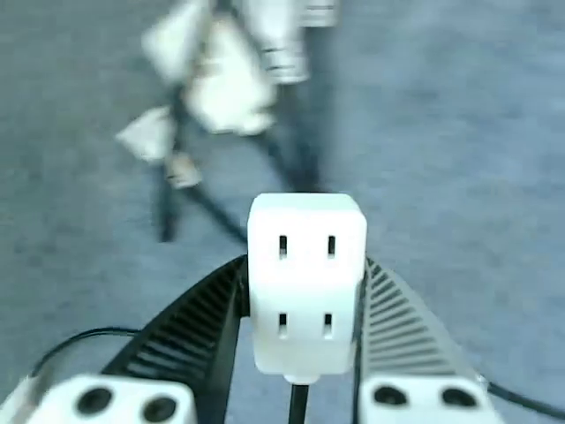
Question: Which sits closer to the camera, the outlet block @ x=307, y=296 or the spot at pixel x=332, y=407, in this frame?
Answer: That's the outlet block @ x=307, y=296.

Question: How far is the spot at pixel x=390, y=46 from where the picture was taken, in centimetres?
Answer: Depth: 16.4 cm.

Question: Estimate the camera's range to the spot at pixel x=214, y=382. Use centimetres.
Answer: I'd estimate 8.5 cm.

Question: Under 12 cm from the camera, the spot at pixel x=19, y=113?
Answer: no

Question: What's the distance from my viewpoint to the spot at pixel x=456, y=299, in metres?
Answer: Depth: 0.205 m.

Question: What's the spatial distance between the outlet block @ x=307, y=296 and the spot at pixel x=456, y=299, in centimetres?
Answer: Straight line: 12.2 cm.

